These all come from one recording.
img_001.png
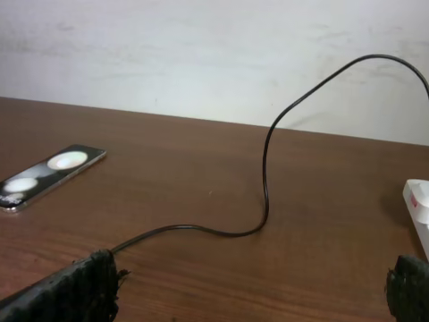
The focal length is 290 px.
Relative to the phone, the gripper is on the right.
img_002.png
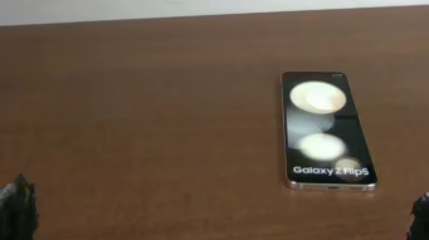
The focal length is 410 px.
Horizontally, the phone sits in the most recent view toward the right.
